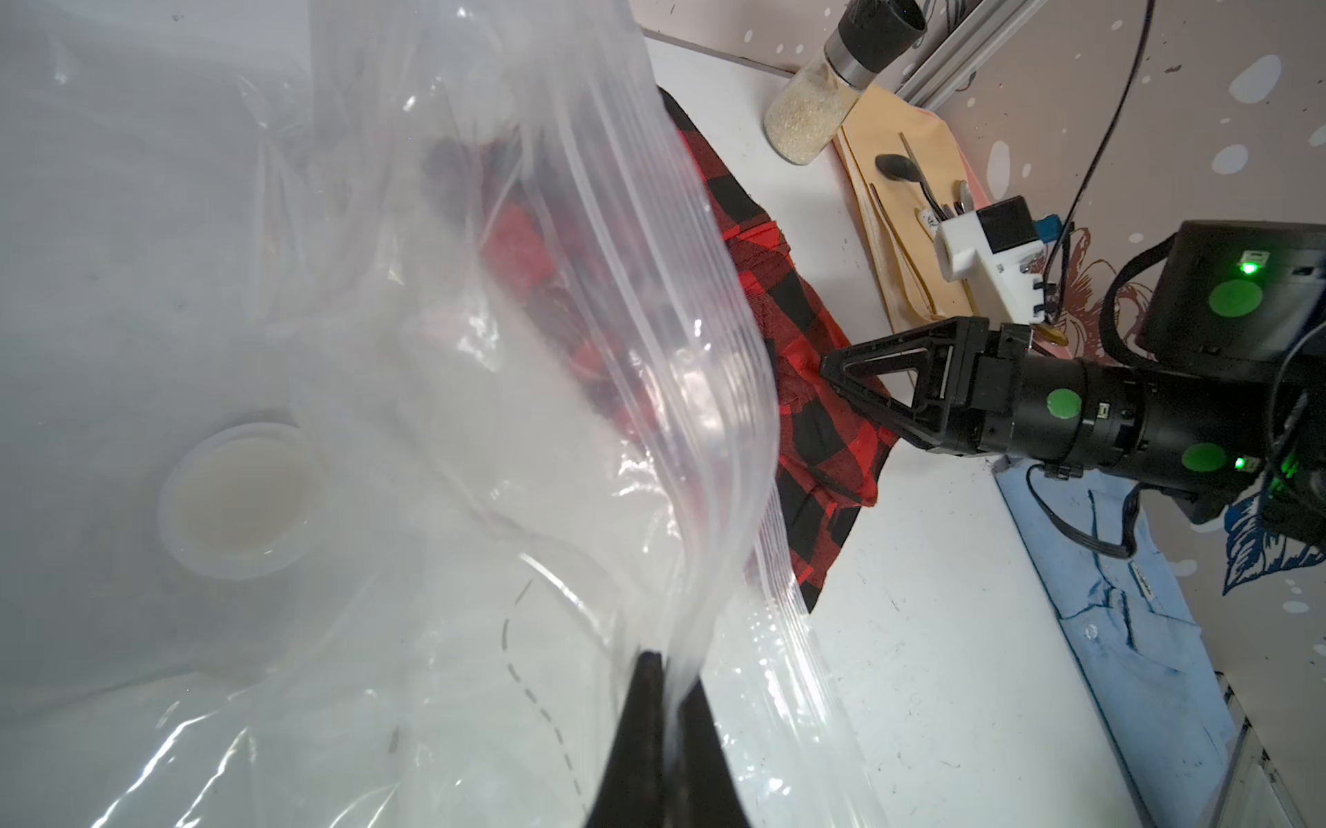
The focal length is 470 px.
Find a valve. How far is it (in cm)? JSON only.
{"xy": [240, 501], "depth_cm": 17.8}
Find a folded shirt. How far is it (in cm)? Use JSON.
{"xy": [811, 439], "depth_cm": 28.7}
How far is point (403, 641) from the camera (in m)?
0.186
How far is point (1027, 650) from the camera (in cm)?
36.7
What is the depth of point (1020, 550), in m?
0.407
